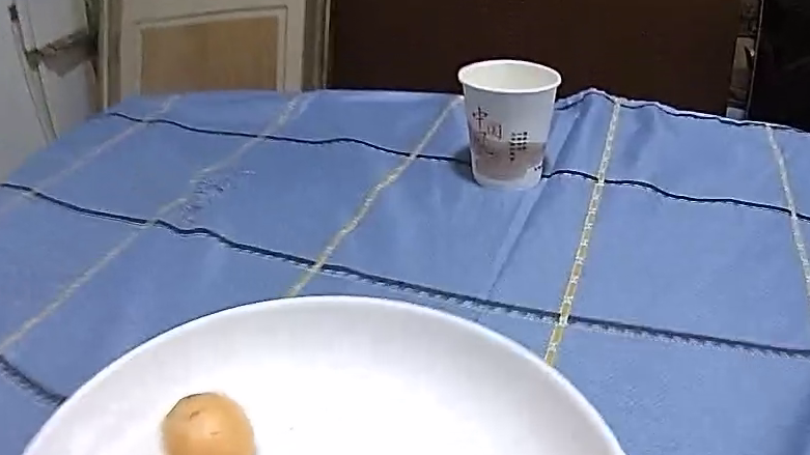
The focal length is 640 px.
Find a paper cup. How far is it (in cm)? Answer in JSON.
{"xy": [504, 96], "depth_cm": 41.8}
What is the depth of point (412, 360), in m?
0.30
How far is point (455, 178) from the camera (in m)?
0.49
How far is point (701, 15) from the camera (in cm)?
106.9
